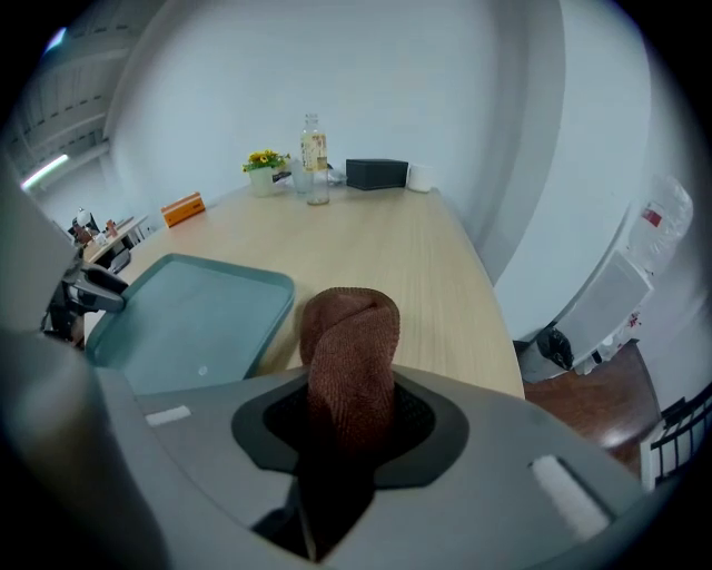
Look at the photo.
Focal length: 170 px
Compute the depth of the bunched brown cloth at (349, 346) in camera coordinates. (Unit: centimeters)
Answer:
The bunched brown cloth at (349, 346) sits about 8.3 cm away.
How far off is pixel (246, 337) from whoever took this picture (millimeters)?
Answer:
Its depth is about 137 mm.
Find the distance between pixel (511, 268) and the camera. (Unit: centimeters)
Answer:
I'd estimate 53.2 cm.
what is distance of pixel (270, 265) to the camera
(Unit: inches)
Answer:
Depth: 8.7 in.
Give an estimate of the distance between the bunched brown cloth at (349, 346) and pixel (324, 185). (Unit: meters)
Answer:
I get 0.413 m.
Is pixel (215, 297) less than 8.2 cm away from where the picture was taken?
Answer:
No.
